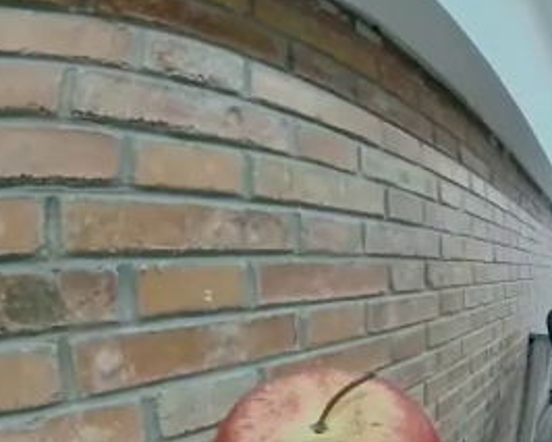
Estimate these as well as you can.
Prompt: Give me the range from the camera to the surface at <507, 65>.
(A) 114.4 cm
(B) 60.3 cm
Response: (B) 60.3 cm

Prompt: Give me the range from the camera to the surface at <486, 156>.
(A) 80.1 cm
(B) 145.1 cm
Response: (A) 80.1 cm

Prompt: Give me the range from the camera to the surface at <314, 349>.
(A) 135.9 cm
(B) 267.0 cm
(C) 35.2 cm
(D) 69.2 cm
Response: (C) 35.2 cm

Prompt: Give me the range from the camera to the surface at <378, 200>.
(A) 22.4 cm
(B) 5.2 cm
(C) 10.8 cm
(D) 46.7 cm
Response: (D) 46.7 cm

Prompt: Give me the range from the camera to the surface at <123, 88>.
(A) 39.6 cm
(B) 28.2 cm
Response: (B) 28.2 cm

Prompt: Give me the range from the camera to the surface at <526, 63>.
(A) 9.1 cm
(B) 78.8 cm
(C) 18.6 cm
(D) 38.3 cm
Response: (B) 78.8 cm

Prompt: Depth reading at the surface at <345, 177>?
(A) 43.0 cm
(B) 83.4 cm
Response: (A) 43.0 cm

